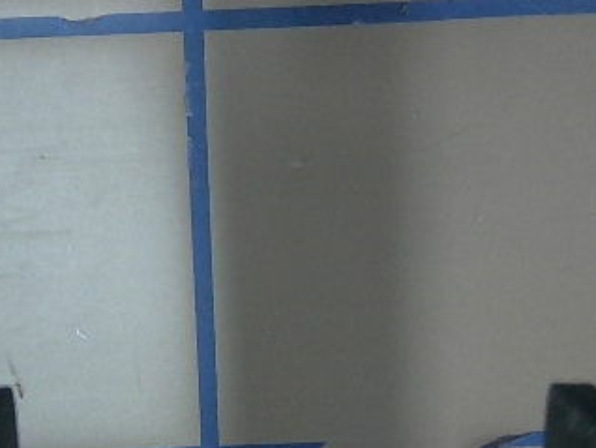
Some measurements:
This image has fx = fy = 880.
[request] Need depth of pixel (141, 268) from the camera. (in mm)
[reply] 449 mm
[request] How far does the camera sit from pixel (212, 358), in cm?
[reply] 47.0 cm
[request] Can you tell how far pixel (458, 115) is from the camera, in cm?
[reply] 44.1 cm
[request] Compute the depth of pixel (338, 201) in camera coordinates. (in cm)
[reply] 44.9 cm
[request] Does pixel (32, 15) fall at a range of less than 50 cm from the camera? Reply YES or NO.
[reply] YES
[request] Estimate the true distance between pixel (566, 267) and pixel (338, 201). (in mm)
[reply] 126 mm
